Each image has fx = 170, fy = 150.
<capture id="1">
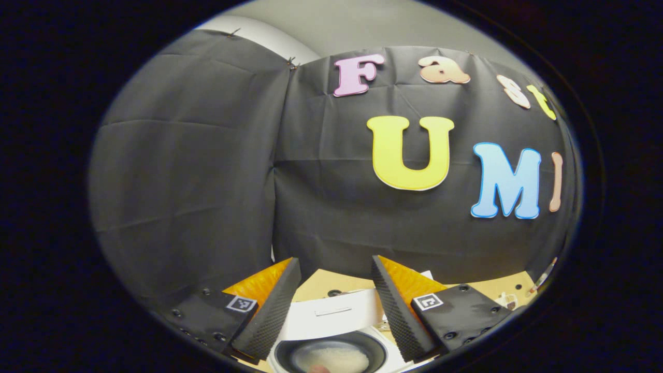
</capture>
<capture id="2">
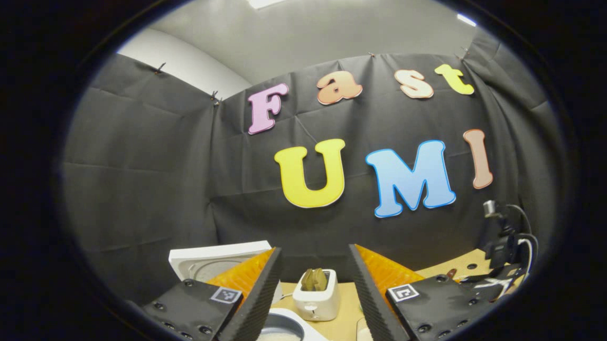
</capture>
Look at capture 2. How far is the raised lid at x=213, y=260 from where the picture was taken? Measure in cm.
28.2 centimetres
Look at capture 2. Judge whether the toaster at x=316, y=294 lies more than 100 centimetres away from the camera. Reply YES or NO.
NO
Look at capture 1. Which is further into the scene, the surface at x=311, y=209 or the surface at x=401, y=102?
The surface at x=311, y=209
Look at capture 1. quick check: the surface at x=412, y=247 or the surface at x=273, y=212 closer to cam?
The surface at x=412, y=247
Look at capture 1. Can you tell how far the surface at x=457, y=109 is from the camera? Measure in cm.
45.3 centimetres
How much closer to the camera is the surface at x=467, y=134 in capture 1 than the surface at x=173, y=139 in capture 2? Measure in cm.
34.1 centimetres
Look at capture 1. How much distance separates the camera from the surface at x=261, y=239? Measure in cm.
78.5 centimetres
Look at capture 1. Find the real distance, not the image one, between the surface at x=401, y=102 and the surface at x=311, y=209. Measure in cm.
68.3 centimetres
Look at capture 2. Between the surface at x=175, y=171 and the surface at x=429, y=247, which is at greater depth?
The surface at x=175, y=171
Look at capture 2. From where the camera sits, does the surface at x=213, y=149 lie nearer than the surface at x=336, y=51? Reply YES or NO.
YES
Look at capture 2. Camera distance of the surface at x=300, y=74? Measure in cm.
95.7 centimetres
